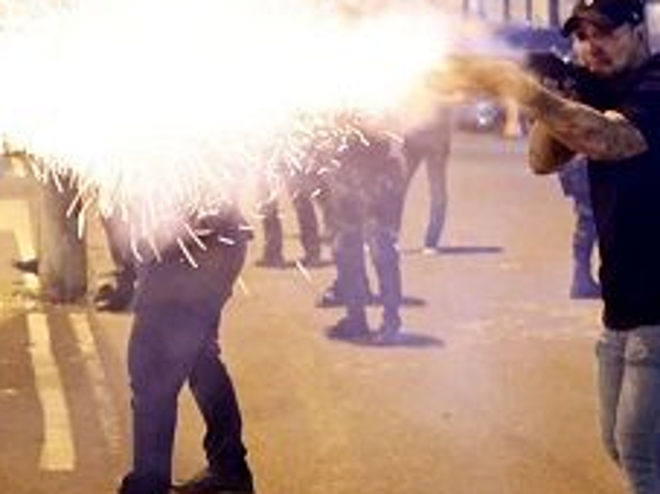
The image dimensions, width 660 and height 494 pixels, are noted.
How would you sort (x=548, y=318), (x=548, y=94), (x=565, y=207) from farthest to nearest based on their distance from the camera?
(x=565, y=207)
(x=548, y=318)
(x=548, y=94)

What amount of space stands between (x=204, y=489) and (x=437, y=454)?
1.24 metres

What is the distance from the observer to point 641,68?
6.63m

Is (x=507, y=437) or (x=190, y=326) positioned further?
(x=507, y=437)

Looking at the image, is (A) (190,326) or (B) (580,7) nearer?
(B) (580,7)

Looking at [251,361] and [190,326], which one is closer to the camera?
[190,326]

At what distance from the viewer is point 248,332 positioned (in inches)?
507

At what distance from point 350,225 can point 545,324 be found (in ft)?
5.08

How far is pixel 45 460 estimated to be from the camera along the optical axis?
363 inches

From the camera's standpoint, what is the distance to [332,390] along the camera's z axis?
10921 mm

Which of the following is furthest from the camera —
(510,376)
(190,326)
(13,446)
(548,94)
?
(510,376)

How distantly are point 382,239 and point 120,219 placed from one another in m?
3.70

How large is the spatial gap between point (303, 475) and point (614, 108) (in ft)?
9.52

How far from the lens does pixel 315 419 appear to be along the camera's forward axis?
1015 cm

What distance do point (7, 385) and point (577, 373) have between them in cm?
303

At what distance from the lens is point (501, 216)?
65.9ft

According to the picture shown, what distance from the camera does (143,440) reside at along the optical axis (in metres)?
7.95

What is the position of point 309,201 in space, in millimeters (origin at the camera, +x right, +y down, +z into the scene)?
(-154, -339, 16009)

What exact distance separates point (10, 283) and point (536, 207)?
7164 mm

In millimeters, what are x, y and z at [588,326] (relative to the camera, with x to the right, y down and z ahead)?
(1565, 484, 13078)

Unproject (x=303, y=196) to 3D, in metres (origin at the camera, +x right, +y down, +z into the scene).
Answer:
(-0.19, -0.38, 15.79)

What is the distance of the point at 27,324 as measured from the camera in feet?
43.7

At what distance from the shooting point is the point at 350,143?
1222 centimetres
